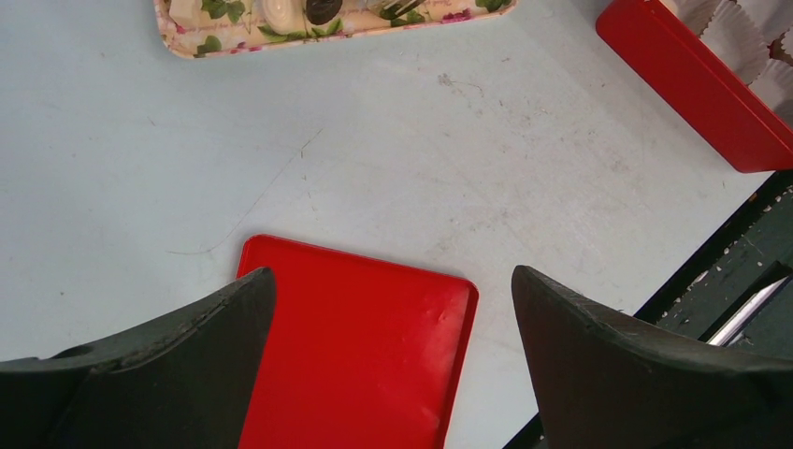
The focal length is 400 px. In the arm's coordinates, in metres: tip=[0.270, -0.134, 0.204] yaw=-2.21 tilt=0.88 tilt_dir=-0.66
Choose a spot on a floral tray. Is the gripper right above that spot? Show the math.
Floral tray: pixel (235, 33)
Spot straight below the gripper: (389, 245)
Offset right in the picture ~ -0.128 m
Offset up in the picture ~ 0.178 m
Picture right, in the arm's axes = (cos(yaw), sin(yaw)) = (cos(-2.21), sin(-2.21)) = (-0.597, -0.803)
Picture up, in the arm's axes = (-sin(yaw), cos(yaw)) = (0.803, -0.597)
Move = offset right * picture right + offset up * picture up = -0.128 * (-0.597, -0.803) + 0.178 * (0.803, -0.597) = (0.219, -0.003) m
Target = tip + move = (0.270, -0.134) + (0.219, -0.003) = (0.489, -0.137) m
Distance to move = sqrt(0.219**2 + (-0.003)**2) = 0.219 m
Lined up (within 0.02 m)? 0.219 >= 0.02, so no
